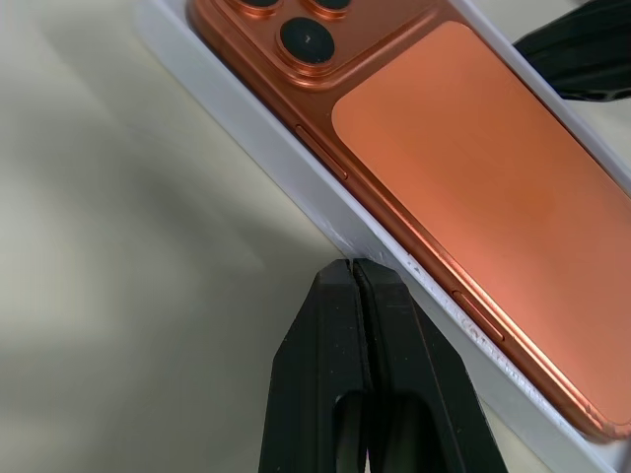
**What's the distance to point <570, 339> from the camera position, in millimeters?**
91 millimeters

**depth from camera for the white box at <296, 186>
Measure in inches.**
4 inches

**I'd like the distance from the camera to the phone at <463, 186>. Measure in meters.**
0.10 meters

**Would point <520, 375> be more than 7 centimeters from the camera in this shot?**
yep

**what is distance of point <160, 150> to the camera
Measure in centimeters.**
10 centimeters

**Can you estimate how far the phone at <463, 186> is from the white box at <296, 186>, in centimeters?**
4 centimeters

